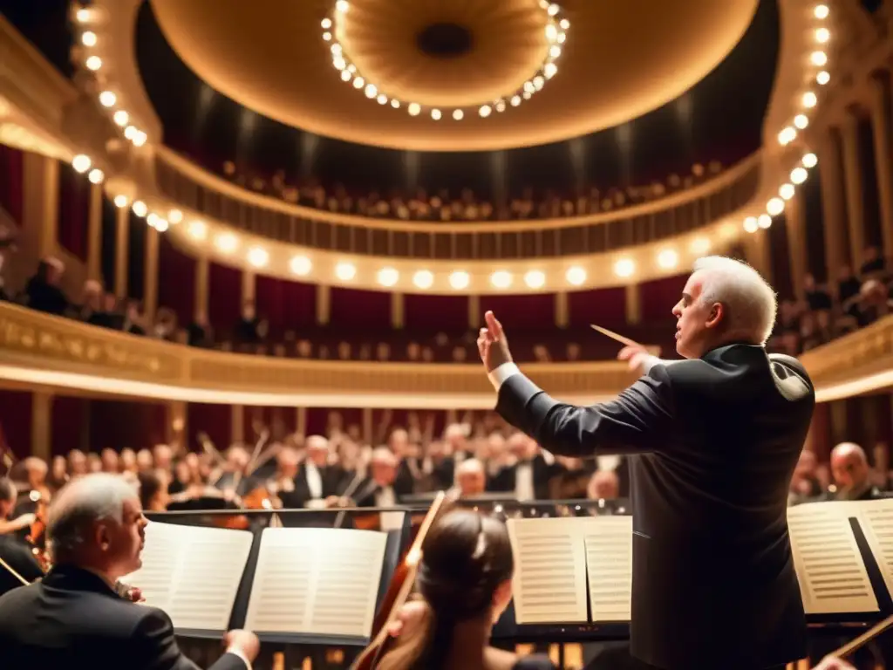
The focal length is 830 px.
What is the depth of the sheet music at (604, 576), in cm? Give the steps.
Edge pixels: (607, 516), (610, 622)
True size ≈ 40.2 cm
Apparent size = √((610 − 607)² + (622 − 516)²) = 106 px
Depth = focal length × true size ÷ apparent size = 830 × 40.2 ÷ 106 = 314.8 cm
